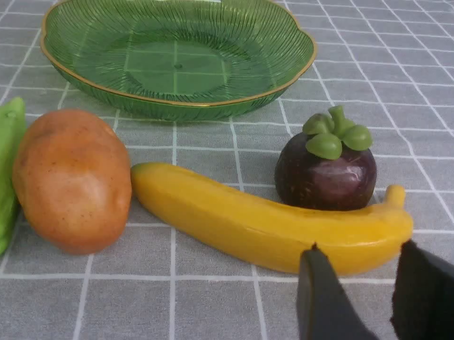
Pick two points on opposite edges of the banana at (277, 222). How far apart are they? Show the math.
True size ≈ 15.5 cm
Opposite edges: (148, 210), (410, 235)
Size in the image = √((410 - 148)² + (235 - 210)²) = 263 px
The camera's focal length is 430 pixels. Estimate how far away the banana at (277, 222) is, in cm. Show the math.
Depth = focal length × true size / size in the image = 430 × 15.5 / 263 = 25.3 cm
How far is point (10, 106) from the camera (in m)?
0.288
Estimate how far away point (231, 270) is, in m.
0.257
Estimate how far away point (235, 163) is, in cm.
32.9
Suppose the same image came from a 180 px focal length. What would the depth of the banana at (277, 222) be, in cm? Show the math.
Depth = focal length × true size / size in the image = 180 × 15.5 / 263 = 10.6 cm
